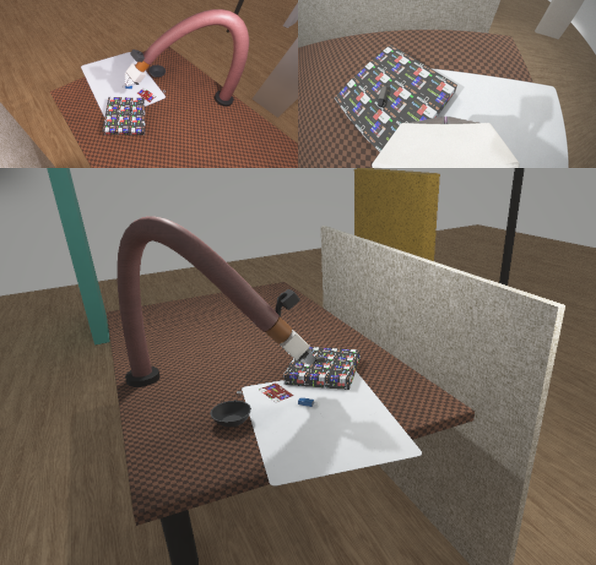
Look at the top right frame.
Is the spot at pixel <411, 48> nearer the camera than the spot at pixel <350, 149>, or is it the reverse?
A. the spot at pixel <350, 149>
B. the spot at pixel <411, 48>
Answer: A
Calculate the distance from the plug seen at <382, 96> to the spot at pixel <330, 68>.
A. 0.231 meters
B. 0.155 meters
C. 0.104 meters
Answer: A
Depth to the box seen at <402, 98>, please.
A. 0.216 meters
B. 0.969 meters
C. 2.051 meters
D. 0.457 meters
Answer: A
